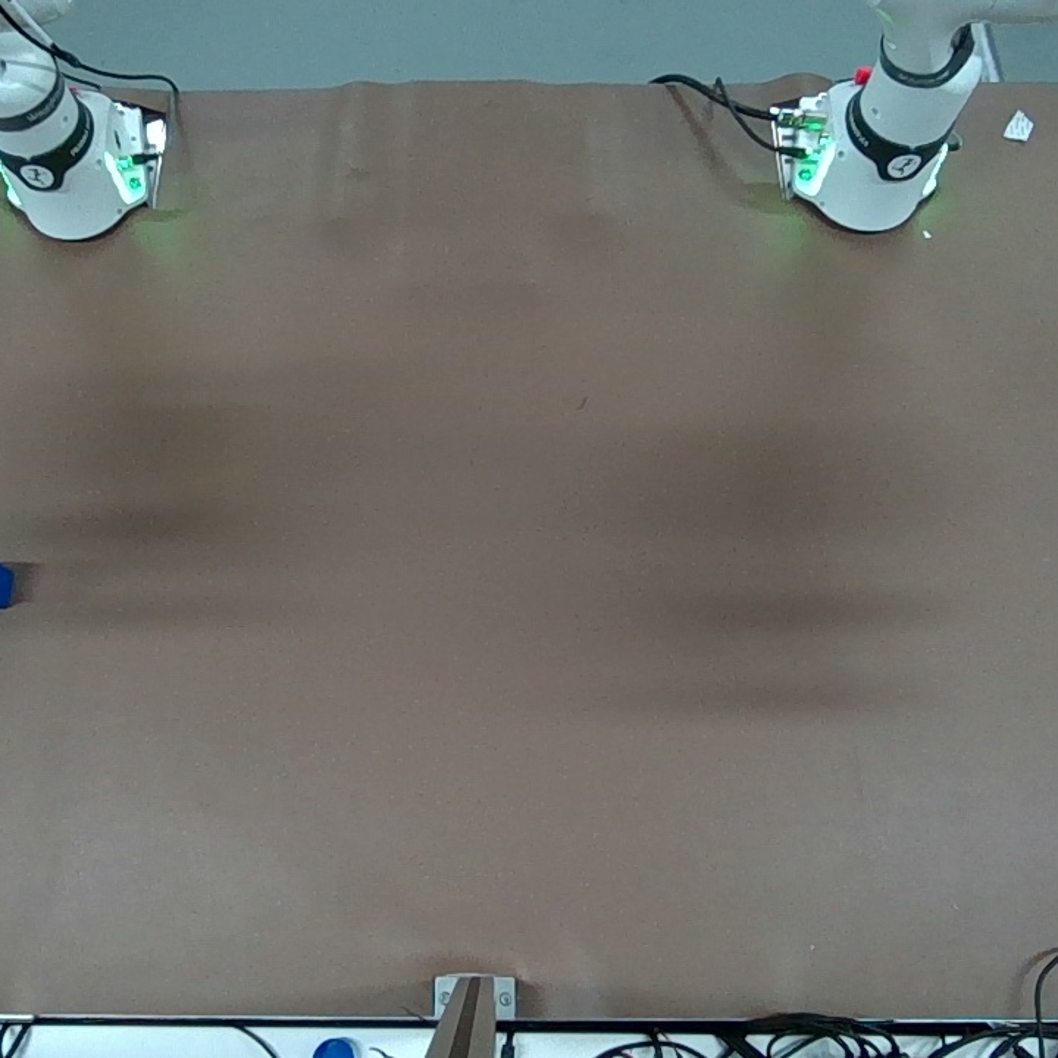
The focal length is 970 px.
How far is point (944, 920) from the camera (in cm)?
98.3
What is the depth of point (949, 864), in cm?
99.8
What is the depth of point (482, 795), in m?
1.032
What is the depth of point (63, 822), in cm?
103.3
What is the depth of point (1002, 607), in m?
1.098
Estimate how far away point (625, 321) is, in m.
1.234
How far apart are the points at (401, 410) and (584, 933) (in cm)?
62.8
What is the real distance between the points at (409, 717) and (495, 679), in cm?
10.5
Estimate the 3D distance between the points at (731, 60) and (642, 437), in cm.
171.4
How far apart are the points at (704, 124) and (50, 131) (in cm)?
85.0
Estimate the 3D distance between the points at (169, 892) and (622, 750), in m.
0.499
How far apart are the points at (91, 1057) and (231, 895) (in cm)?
19.8
